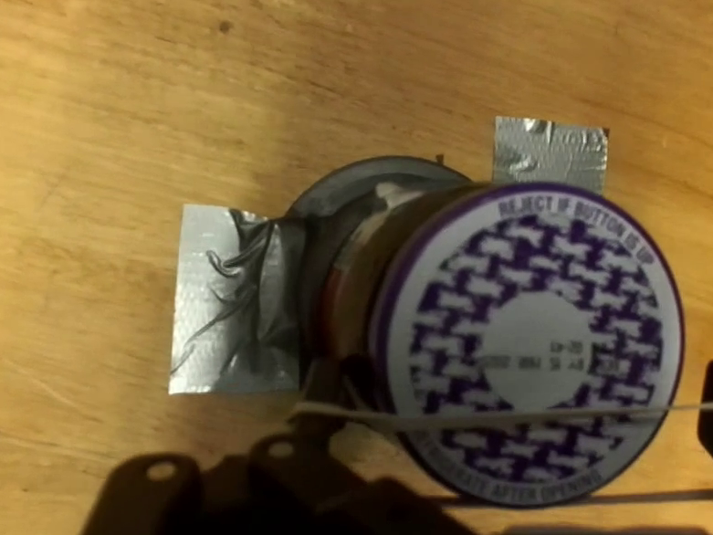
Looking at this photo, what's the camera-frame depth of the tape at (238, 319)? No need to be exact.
26 cm.
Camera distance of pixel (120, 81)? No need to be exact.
25 cm.
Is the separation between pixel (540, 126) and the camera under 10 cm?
No.
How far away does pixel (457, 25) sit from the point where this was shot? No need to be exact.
26 cm.
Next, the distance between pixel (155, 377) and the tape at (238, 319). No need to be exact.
4 cm.
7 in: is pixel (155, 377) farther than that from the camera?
Yes.
